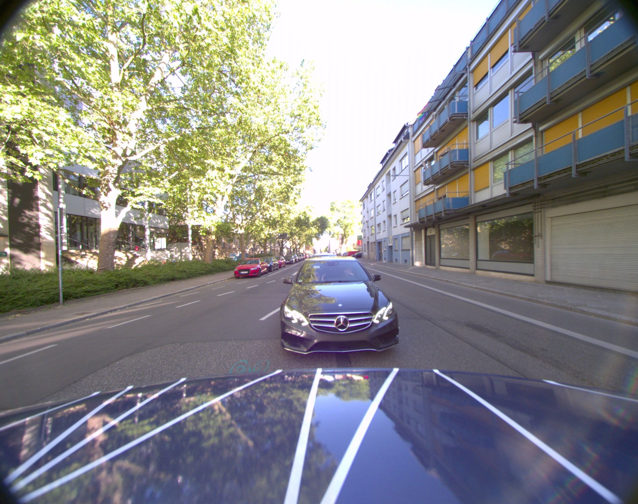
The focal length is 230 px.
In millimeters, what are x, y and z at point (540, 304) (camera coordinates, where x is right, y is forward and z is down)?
(6560, 6646, 1552)

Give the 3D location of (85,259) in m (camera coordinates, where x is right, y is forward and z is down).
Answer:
(-15.96, 15.54, 0.55)

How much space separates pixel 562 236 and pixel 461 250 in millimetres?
8701

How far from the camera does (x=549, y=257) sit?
8.68m

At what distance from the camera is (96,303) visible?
27.5ft

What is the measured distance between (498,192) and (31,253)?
1011 inches

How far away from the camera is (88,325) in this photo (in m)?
6.23

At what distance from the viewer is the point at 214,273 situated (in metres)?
18.2

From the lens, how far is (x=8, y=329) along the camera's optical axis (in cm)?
568

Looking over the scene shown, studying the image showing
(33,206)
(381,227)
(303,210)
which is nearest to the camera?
(33,206)

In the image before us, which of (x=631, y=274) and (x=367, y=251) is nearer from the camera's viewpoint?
(x=631, y=274)

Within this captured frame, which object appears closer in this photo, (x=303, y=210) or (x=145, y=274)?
(x=145, y=274)

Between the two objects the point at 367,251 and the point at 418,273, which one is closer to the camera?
the point at 418,273

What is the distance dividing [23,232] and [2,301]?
1026 centimetres

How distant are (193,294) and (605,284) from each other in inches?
606

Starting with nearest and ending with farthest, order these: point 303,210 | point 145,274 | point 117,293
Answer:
point 117,293 < point 145,274 < point 303,210

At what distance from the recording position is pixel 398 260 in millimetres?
25908

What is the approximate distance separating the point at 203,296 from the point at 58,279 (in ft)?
16.3

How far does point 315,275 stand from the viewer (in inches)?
196

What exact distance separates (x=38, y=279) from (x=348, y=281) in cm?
1160

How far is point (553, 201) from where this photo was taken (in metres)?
8.39

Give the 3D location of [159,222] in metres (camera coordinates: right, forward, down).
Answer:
(-21.11, 30.17, -3.85)

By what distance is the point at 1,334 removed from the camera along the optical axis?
538 cm
